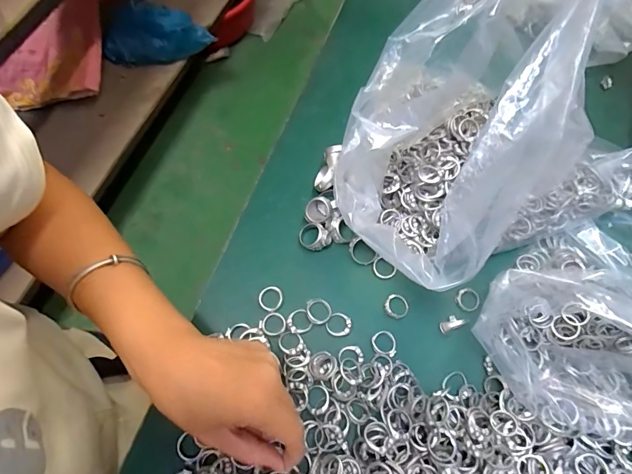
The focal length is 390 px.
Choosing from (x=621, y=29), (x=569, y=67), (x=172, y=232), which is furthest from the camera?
(x=172, y=232)

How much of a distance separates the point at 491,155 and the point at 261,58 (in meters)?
1.289

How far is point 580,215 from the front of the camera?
0.372 m

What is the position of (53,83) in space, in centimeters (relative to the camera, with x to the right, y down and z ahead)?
(-69.1, -40.5, 103.5)

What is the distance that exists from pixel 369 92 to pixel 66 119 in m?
1.051

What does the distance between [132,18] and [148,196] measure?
46.9 cm

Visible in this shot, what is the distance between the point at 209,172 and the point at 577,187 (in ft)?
3.451

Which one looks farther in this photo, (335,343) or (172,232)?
(172,232)

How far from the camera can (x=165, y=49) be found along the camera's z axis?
1.050 metres

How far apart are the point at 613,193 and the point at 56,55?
131.3cm

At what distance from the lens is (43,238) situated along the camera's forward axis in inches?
11.68

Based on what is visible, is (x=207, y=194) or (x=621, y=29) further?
(x=207, y=194)

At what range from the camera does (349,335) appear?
13.46 inches

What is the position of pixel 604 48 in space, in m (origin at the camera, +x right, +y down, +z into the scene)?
(0.317, -0.207, 0.432)

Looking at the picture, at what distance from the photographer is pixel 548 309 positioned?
0.321 meters

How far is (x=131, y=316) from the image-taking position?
266mm

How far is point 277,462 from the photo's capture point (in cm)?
26.0

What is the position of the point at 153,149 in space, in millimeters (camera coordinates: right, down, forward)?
(-491, -264, 1185)

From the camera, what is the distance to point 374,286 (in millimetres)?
359

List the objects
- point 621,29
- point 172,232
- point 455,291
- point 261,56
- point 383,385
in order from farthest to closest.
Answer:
point 261,56 → point 172,232 → point 621,29 → point 455,291 → point 383,385

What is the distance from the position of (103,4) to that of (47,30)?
22.5cm

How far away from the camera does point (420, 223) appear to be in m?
0.362

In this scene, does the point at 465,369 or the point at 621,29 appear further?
the point at 621,29
